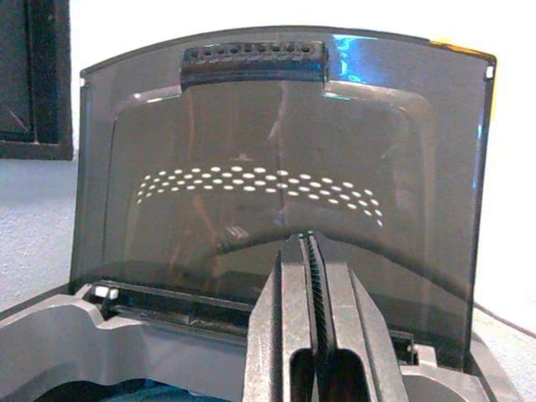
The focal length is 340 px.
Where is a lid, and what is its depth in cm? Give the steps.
Position in the image: (229, 141)
Endpoints: (80, 168), (479, 205)
Size in the image = sqrt((479 - 80)^2 + (205 - 168)^2) = 401 px
Actual size: about 43.0 cm
Depth = focal length * actual size / size in the image = 340 * 43.0 / 401 = 36.5 cm
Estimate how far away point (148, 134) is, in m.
0.383
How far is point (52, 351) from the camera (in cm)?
35.0
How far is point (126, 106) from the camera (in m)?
0.387
